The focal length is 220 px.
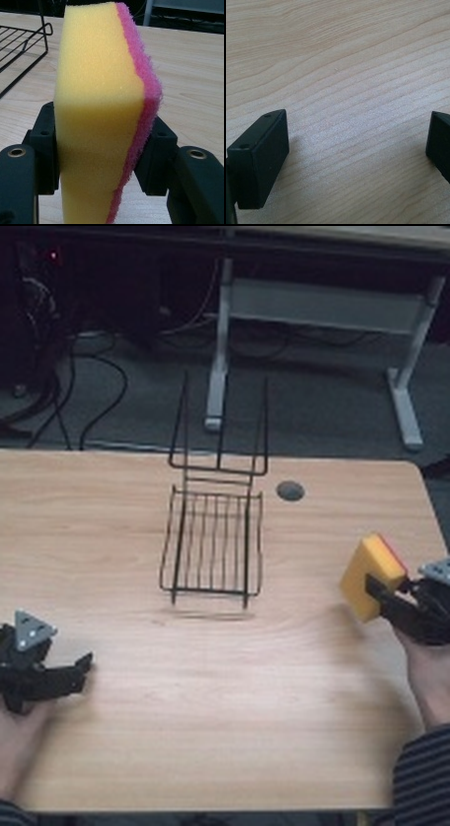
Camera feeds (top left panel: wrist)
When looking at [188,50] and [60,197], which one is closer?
[60,197]

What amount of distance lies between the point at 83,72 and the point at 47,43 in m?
0.334

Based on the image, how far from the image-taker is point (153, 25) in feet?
6.282

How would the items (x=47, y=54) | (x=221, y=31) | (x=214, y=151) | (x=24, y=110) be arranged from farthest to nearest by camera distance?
(x=221, y=31) → (x=47, y=54) → (x=24, y=110) → (x=214, y=151)

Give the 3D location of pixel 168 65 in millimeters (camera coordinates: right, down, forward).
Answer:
(79, -67, 326)

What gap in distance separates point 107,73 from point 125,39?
20 millimetres

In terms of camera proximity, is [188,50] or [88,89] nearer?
[88,89]

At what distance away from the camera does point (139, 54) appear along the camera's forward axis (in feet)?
0.233

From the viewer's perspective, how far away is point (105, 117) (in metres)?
0.062

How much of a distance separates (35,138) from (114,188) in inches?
1.47

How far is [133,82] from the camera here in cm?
6.2

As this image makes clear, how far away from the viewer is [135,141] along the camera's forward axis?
0.070 m

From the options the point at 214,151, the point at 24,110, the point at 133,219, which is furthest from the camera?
the point at 24,110

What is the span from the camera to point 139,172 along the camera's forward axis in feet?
0.289

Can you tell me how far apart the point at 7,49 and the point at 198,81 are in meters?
0.305

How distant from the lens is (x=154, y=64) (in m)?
0.327

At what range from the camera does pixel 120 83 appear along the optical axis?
0.203 ft

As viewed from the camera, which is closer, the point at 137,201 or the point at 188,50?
the point at 137,201

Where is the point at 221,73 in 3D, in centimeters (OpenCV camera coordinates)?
(14.5, -5.2, 31.5)

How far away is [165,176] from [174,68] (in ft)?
0.857

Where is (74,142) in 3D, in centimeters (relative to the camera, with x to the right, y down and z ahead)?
(-1.2, 1.0, 6.8)

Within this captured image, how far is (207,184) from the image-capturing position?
2.41 inches

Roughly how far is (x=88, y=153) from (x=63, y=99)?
0.022 meters
